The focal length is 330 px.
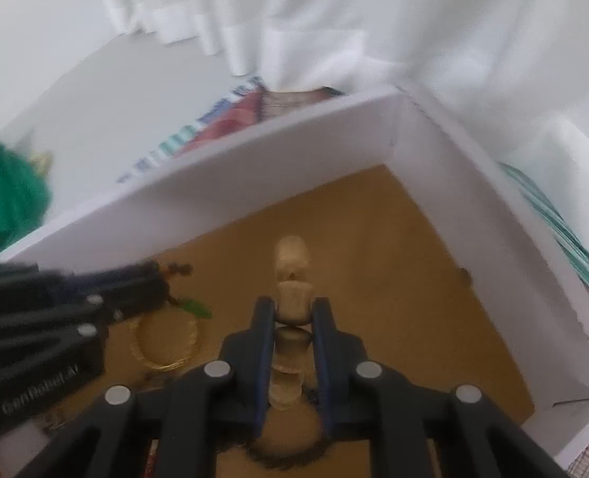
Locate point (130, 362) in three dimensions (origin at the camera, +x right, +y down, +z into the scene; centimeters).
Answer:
(-14.6, 11.3, 25.2)

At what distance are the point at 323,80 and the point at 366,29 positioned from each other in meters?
0.092

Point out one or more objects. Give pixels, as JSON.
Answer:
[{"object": "bracelet", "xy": [293, 272]}]

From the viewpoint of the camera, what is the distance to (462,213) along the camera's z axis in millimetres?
231

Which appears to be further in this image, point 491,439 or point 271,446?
point 271,446

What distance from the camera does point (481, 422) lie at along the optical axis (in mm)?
54

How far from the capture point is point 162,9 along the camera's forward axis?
0.467m

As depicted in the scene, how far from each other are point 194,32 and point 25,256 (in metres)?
0.518

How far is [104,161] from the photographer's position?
0.397 m

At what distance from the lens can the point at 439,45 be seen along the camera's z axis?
24.5 cm

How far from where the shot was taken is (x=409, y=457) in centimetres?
4.9

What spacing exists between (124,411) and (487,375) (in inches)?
10.16

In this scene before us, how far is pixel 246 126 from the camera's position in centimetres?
35.6

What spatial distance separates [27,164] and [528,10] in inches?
26.84

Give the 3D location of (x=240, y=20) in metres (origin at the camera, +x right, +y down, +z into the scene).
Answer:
(-0.072, -0.289, 0.359)

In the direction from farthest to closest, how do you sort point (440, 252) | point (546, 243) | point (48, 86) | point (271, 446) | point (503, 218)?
point (48, 86) → point (440, 252) → point (271, 446) → point (503, 218) → point (546, 243)

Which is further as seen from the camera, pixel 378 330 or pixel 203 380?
pixel 378 330

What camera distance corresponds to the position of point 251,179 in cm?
26.6
